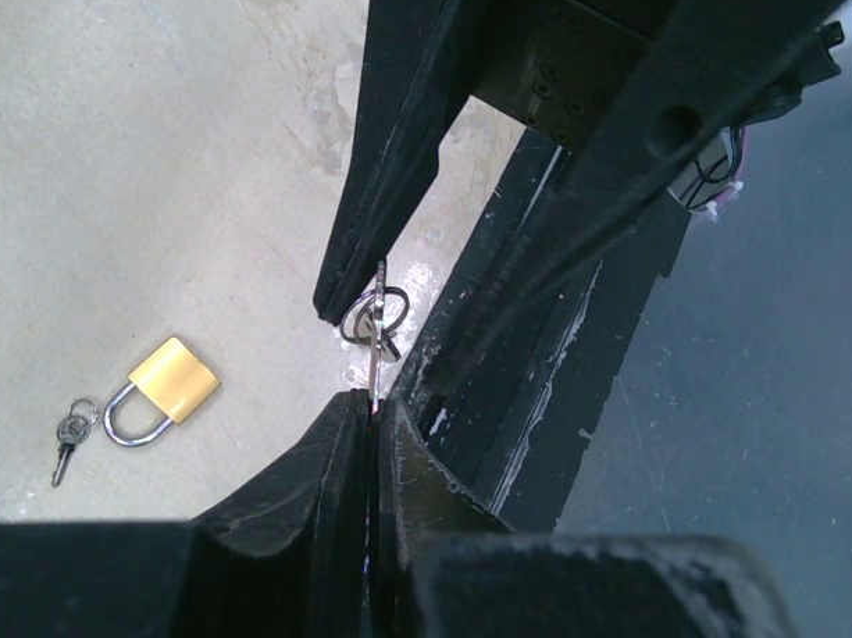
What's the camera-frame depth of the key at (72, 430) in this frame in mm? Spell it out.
Two hundred ninety-four millimetres.
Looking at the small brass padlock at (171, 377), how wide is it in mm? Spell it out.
Thirty-five millimetres.
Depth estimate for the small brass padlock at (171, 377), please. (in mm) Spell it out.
Three hundred eight millimetres.
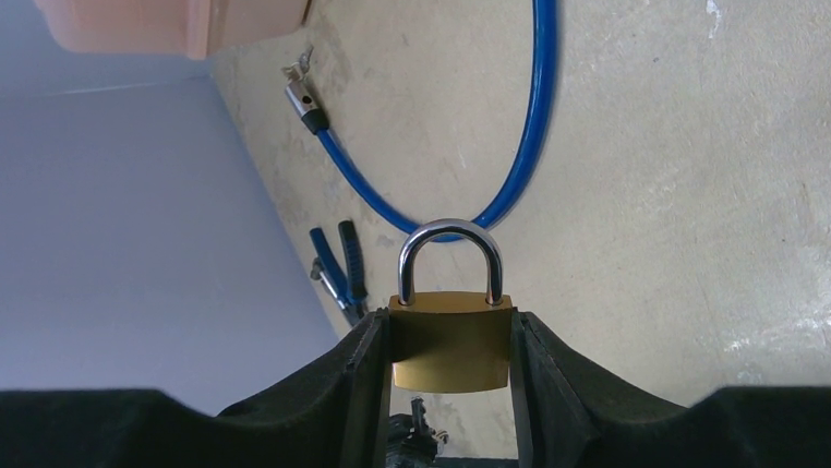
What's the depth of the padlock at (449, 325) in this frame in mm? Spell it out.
One hundred thirty-nine millimetres.
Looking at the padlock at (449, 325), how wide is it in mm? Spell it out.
Thirty-seven millimetres.
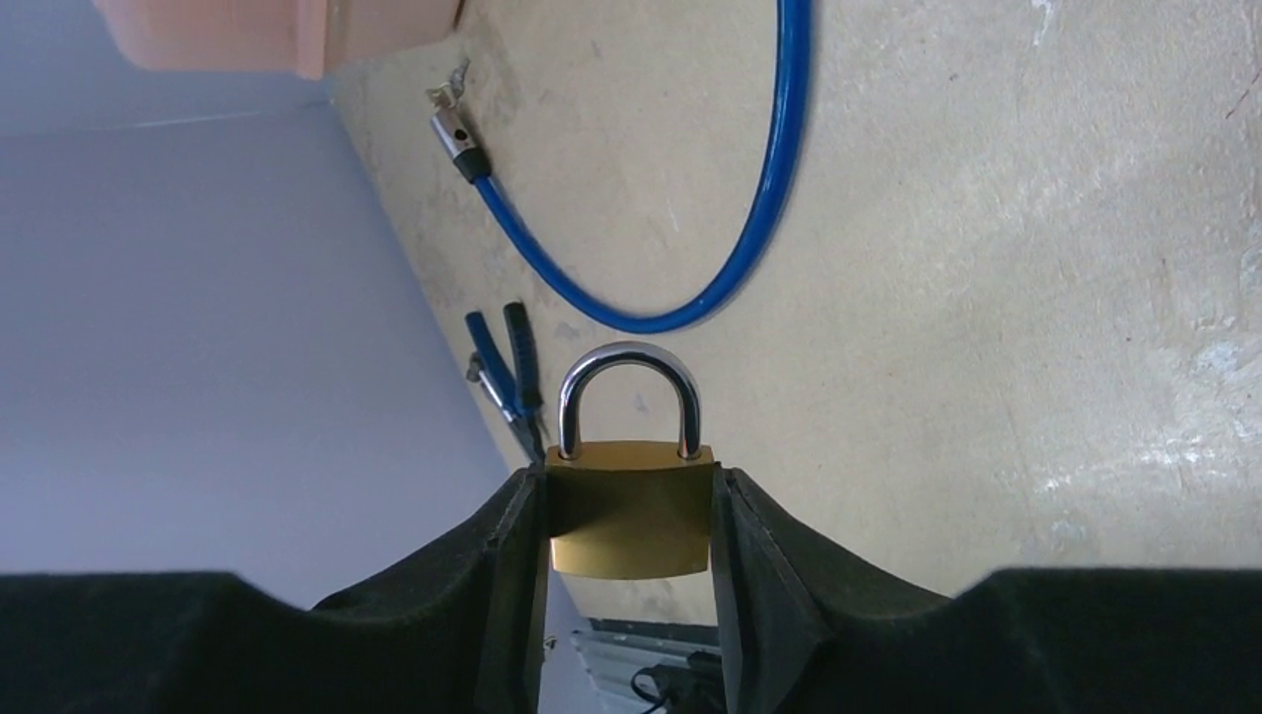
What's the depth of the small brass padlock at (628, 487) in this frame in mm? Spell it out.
One hundred forty-two millimetres.
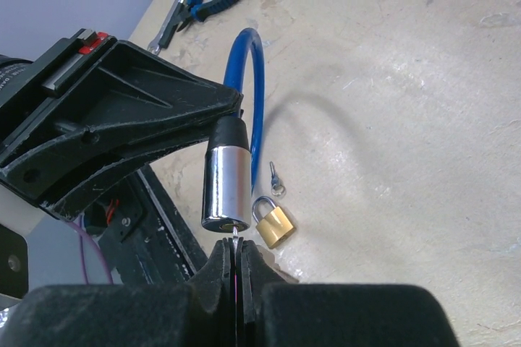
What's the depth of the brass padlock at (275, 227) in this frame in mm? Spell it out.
Three hundred thirty-eight millimetres.
